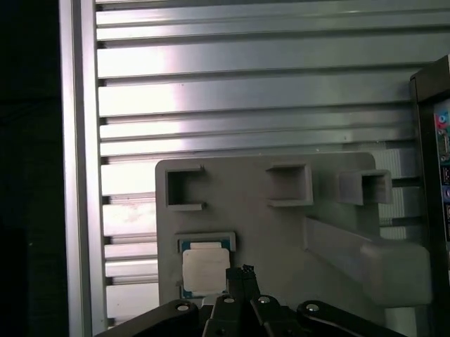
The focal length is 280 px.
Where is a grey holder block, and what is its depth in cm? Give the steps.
Pixel: (369, 187)
Edges: (338, 189), (391, 186)
Size in the image = sqrt((391 - 338)^2 + (189 - 186)^2) = 53 px
Real size: about 4.5 cm
Depth = focal length * real size / size in the image = 280 * 4.5 / 53 = 23.8 cm
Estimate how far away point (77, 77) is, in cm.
28.2
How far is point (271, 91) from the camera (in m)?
0.285
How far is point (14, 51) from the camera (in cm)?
112.1
